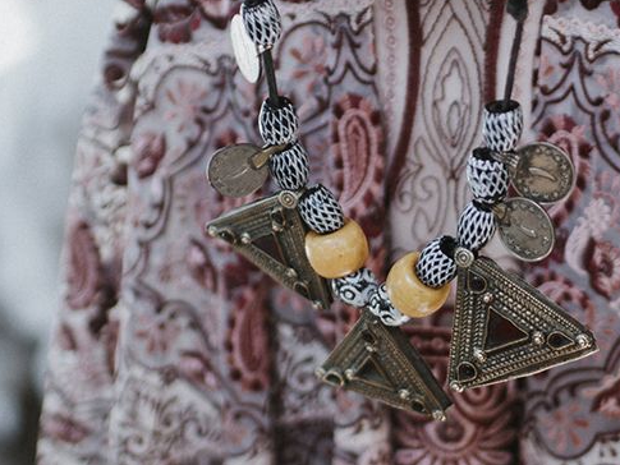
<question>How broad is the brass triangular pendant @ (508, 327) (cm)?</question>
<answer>4.7 centimeters</answer>
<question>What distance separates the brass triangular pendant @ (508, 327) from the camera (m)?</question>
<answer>0.589 meters</answer>
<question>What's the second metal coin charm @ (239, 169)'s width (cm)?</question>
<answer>1.7 centimeters</answer>
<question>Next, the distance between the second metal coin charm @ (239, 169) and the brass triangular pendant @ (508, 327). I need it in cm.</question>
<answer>10.6 centimeters</answer>
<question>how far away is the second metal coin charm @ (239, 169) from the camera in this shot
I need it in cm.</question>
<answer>57.8 centimeters</answer>
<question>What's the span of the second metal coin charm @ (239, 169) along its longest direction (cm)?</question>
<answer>2.7 centimeters</answer>
